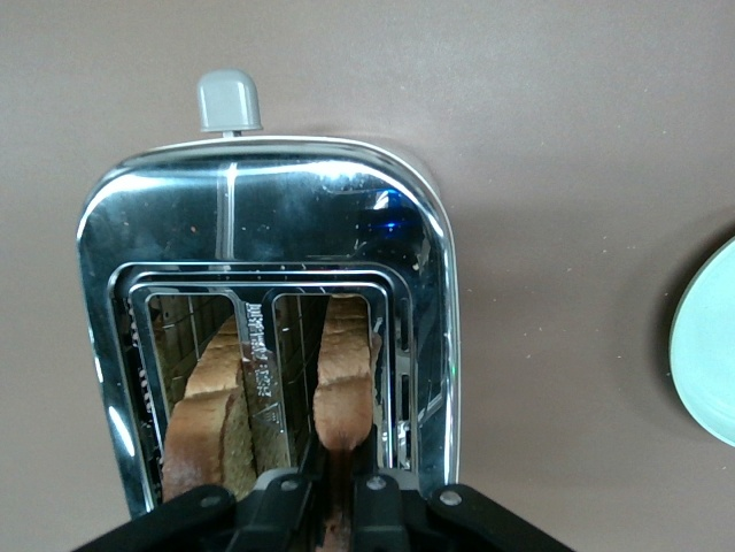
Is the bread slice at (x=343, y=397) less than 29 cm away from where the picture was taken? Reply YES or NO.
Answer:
YES
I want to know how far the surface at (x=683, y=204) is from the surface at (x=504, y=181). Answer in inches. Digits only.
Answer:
5.0
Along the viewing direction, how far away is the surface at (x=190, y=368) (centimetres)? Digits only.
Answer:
19.7
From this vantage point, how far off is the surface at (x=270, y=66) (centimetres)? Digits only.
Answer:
31.5
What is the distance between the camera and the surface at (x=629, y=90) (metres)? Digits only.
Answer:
0.295
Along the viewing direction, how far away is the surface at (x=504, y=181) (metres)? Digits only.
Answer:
0.321
